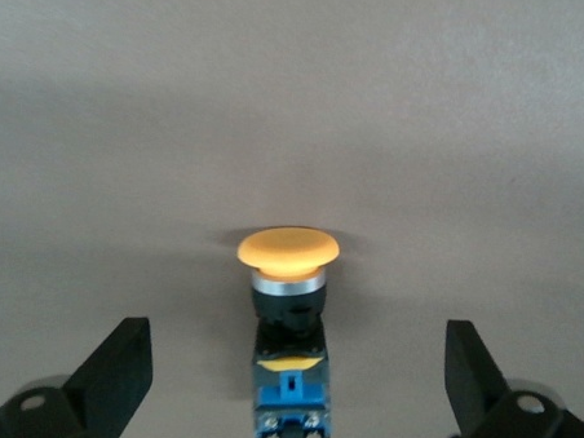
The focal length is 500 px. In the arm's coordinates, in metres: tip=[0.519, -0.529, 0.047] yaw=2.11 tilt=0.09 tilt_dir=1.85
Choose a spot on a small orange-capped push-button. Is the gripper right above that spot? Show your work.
Small orange-capped push-button: at (287, 253)
Going straight down, the gripper lands at: (297, 322)
Offset right in the picture ≈ -0.002 m
Offset up in the picture ≈ 0.026 m
Picture right, in the arm's axes = (cos(yaw), sin(yaw)) = (cos(2.11), sin(2.11)) = (-0.513, 0.858)
Picture up, in the arm's axes = (-sin(yaw), cos(yaw)) = (-0.858, -0.513)
Move = offset right · picture right + offset up · picture up = -0.002 · (-0.513, 0.858) + 0.026 · (-0.858, -0.513) = (-0.021, -0.015) m
Goal = tip + move = (0.519, -0.529) + (-0.021, -0.015) = (0.498, -0.544) m
Distance to move = √((-0.021)² + (-0.015)²) = 0.026 m
Lined up (within 0.02 m)? 0.026 ≥ 0.02, so no
